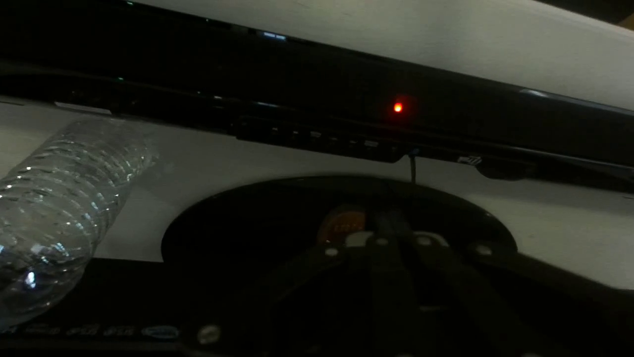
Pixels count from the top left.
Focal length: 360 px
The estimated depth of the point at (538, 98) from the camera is 28.4 centimetres.
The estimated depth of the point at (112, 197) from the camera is 24.9 centimetres.
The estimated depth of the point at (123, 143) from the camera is 30.4 centimetres.
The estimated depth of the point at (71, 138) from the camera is 26.1 centimetres.
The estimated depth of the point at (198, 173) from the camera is 34.1 centimetres.
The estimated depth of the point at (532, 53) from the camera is 31.0 centimetres.
